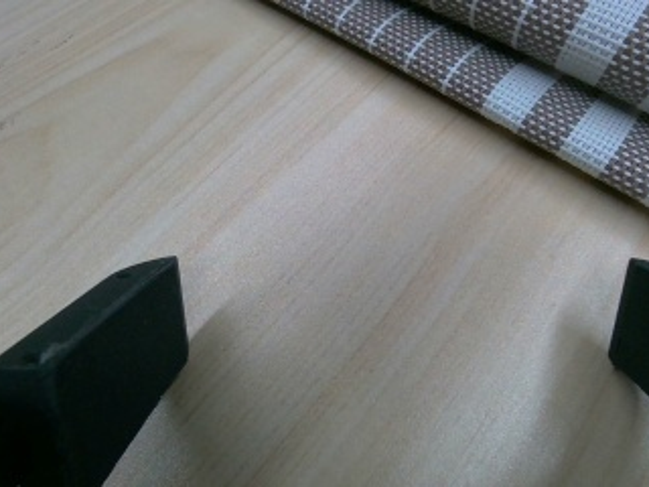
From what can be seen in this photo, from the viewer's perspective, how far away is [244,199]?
0.118m

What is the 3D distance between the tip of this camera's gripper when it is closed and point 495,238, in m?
0.027

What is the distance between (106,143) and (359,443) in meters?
0.106

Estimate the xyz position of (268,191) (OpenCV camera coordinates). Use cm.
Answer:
(-1.5, -1.4, 11.9)

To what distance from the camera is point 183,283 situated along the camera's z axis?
0.108 meters

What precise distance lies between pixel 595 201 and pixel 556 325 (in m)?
0.037

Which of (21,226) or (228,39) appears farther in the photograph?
(228,39)

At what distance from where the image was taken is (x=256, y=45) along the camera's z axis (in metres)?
0.144

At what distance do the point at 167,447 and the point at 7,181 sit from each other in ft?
0.283

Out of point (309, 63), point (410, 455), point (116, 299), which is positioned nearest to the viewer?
point (116, 299)

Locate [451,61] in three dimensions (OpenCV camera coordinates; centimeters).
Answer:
(3.5, -5.1, 12.0)

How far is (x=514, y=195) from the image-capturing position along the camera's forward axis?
0.371ft

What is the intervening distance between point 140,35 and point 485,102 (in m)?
0.114

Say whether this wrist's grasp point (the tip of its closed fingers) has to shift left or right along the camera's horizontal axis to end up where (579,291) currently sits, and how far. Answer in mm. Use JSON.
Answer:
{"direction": "right", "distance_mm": 42}

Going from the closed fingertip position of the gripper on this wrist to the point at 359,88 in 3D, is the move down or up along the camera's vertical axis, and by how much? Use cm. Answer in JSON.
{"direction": "up", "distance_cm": 5.5}

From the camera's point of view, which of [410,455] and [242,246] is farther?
[242,246]

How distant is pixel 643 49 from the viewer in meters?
0.095

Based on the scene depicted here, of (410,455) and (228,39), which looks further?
(228,39)

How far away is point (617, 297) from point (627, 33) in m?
0.062

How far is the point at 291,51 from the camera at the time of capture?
0.142 metres

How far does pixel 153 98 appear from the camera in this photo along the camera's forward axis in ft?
0.448

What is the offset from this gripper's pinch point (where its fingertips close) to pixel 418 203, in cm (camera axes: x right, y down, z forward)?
(0.6, -1.8, 0.1)

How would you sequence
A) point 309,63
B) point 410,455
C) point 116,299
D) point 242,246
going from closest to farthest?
1. point 116,299
2. point 410,455
3. point 242,246
4. point 309,63

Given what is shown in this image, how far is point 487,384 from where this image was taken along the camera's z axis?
3.65 inches

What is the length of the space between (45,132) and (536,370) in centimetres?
14.6

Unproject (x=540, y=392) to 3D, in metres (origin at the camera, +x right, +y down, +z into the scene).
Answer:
(0.047, 0.032, 0.091)

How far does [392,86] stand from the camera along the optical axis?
0.436ft
